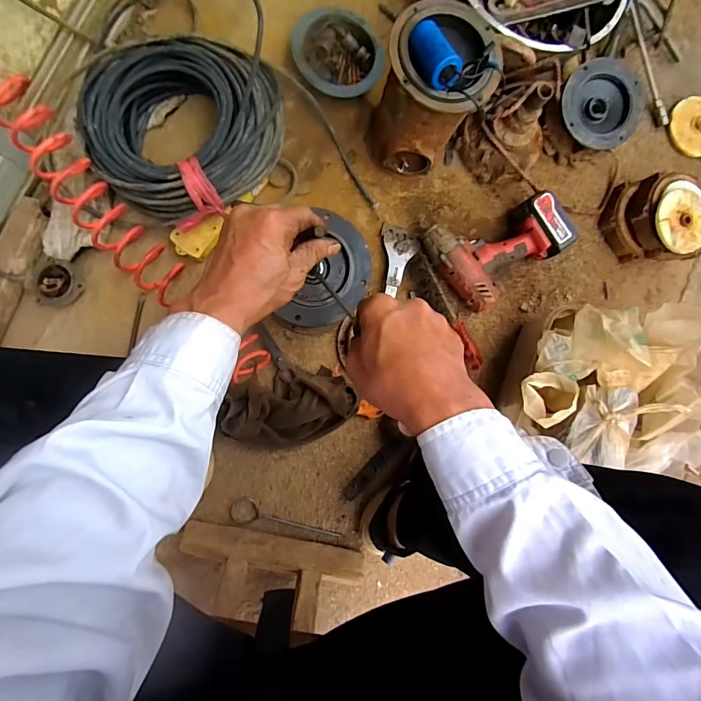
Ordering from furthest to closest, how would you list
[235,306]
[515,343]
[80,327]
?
[515,343], [80,327], [235,306]

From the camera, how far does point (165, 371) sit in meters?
0.275

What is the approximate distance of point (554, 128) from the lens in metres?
0.734

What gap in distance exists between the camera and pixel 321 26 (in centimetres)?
66.2

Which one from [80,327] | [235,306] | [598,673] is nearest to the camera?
[598,673]

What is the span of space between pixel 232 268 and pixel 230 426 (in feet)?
1.094

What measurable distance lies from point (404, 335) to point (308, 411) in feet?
1.249

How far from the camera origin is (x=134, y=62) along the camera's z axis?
22.79 inches

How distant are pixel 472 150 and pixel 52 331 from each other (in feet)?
2.428

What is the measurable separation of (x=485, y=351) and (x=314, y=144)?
1.492ft

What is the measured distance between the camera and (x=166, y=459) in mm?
280

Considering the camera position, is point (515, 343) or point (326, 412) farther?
point (515, 343)

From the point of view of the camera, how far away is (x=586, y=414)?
57.7cm

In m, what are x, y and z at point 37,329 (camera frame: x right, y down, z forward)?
(-0.480, -0.032, 0.627)

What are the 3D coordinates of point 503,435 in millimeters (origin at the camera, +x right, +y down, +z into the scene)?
(94, 52, 249)

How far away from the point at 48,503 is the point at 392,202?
0.635 metres

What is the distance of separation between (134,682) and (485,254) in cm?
67.7

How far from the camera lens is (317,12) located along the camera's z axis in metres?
0.660

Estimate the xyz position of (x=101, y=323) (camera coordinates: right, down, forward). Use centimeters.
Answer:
(-38.7, -4.2, 63.5)

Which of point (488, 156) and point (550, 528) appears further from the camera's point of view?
point (488, 156)

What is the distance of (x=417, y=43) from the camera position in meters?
0.505

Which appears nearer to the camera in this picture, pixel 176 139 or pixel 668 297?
pixel 176 139

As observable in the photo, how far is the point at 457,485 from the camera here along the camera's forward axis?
240 mm
